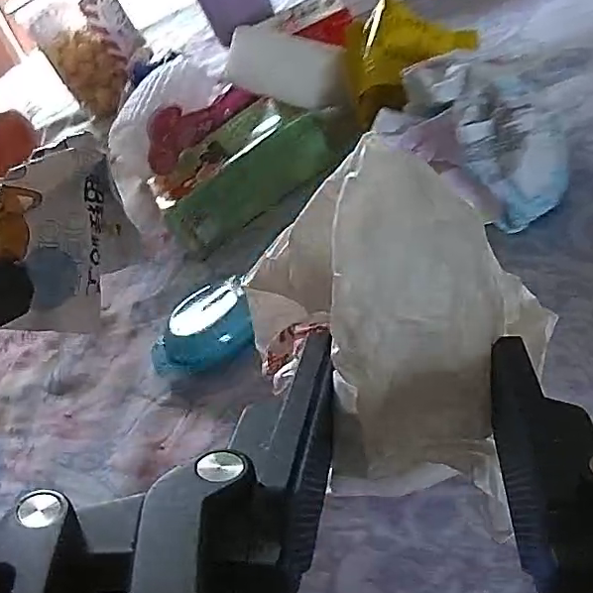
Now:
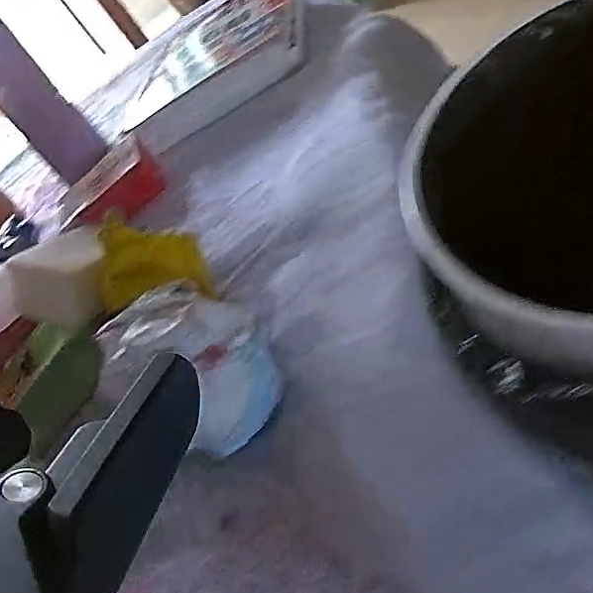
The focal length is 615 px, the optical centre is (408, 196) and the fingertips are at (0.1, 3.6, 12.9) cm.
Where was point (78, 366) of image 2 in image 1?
[294, 152]
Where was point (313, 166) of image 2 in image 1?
[574, 17]
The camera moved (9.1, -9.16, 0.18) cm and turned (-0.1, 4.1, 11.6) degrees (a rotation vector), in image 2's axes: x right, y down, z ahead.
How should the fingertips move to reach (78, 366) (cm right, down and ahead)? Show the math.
In image 1: (294, 152)
Lens distortion: too large to triangulate
Estimated depth ≈ 26.7 cm
Right of the camera ≈ -16.5 cm
Down from the camera ≈ 8.5 cm
Offset = (right, down, depth) - fingertips = (-16.5, 8.5, 26.7) - (0.1, 3.6, 12.9) = (-16.6, 4.9, 13.8) cm
Would closing now pinch that exact spot? no
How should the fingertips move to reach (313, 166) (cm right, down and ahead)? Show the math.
In image 1: (574, 17)
Lens distortion: large, but it has little effect on this depth
Corrected for the turn = (574, 17) rotated by (0.1, -4.1, -11.6) degrees = (489, -7)
Shift in x = 489 - 313 = 176 px
Pixels from centre = 489 - 408 = 81 px
Depth = (focal length · move right - pixels from centre · move ahead) / shift = (615 · 9.1 - 81 · 0.18) / 176 = (5596.5 - 14.58) / 176 = 5581.92 / 176 = 31.7 cm
Right of the camera = (x - centre x) · depth / focal length = (313 - 408) · 31.7 / 615 = -4.9 cm
Down from the camera = (y - centre y) · depth / focal length = (166 - 196) · 31.7 / 615 = -1.5 cm
Offset = (right, down, depth) - fingertips = (-4.9, -1.5, 31.7) - (0.1, 3.6, 12.9) = (-5.0, -5.1, 18.8) cm
Would closing now pinch that exact spot? no
